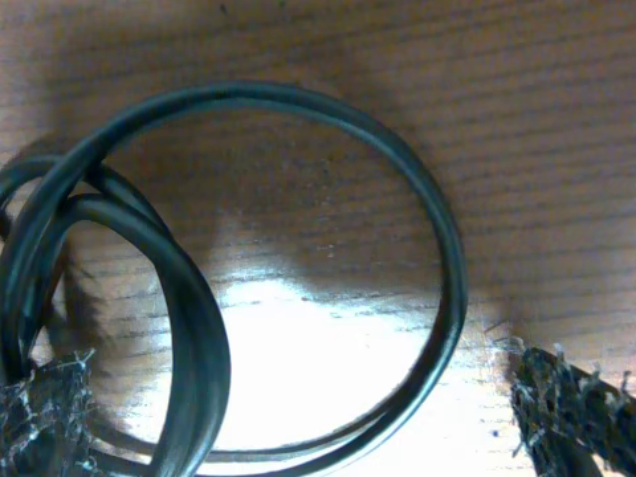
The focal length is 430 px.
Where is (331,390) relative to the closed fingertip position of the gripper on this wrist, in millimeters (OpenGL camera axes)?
(9, -1, -7)

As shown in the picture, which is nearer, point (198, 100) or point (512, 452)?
point (198, 100)

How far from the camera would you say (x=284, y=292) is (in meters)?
0.09

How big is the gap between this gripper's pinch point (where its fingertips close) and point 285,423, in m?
0.02

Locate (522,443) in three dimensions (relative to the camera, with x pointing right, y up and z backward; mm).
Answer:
(41, -41, -88)

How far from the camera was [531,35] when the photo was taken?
7.7 cm

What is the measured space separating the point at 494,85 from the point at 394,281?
0.04 metres

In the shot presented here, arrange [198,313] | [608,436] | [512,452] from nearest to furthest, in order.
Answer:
[608,436] < [198,313] < [512,452]

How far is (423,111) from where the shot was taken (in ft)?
0.27

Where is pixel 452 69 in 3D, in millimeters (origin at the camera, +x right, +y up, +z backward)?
(24, 30, -79)

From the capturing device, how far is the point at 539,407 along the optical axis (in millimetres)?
82

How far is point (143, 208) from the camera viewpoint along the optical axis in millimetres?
83

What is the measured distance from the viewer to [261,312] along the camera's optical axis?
9.5cm

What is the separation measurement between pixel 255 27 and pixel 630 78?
6.8 centimetres

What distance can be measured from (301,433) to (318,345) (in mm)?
26

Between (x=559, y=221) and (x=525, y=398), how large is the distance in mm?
36

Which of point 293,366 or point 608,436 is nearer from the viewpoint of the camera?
point 608,436

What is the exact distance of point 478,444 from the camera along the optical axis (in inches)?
4.26

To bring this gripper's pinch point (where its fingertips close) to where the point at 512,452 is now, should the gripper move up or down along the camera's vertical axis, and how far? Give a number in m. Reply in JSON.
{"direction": "down", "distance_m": 0.019}

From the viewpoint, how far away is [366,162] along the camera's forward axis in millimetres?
84

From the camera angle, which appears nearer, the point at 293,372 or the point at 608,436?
the point at 608,436

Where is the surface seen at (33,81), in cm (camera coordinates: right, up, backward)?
(-5.4, 3.0, -7.8)

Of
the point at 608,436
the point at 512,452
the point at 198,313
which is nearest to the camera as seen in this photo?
the point at 608,436

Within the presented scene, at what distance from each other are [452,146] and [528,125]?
0.56 inches

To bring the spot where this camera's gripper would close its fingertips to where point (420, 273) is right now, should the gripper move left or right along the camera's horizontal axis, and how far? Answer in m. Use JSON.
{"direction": "right", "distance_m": 0.028}

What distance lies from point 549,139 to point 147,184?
0.08 meters

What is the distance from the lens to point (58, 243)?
0.282ft
